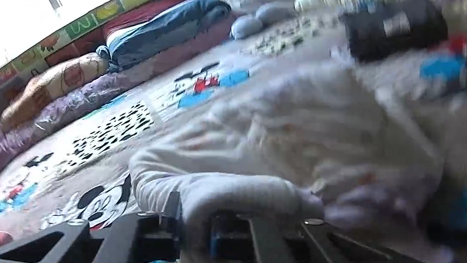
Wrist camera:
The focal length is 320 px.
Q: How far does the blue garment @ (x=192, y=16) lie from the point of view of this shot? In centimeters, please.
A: 131.3
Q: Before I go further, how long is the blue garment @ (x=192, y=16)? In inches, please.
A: 21.2
